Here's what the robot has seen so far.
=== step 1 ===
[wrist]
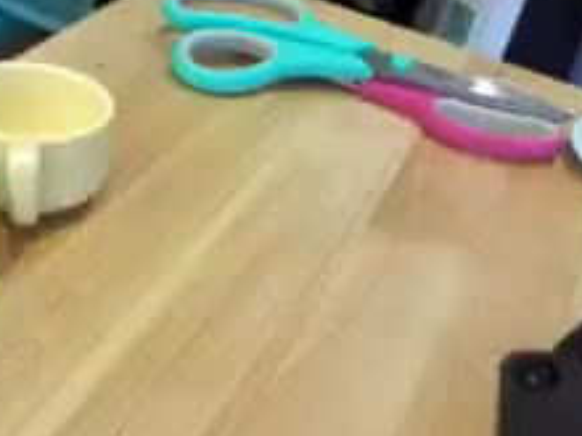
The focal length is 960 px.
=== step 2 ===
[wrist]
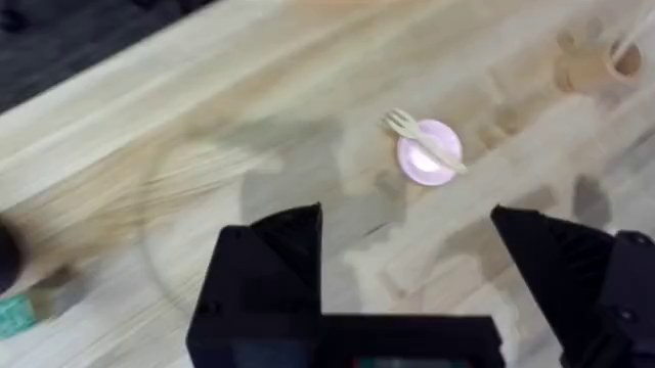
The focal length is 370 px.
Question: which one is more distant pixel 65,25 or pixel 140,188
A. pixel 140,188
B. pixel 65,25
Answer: B.

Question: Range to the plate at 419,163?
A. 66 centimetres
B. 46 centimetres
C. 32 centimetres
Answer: B.

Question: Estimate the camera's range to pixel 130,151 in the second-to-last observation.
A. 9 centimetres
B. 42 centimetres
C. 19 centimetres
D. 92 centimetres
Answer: B.

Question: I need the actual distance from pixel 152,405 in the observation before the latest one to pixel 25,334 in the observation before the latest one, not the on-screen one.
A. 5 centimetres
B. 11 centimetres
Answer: A.

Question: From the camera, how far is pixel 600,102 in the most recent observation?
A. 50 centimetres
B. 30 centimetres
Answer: A.

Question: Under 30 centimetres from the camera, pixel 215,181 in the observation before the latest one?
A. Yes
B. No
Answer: B.

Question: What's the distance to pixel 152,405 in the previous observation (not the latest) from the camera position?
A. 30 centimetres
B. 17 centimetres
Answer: A.

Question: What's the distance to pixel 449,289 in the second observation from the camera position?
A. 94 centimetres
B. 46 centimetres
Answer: B.

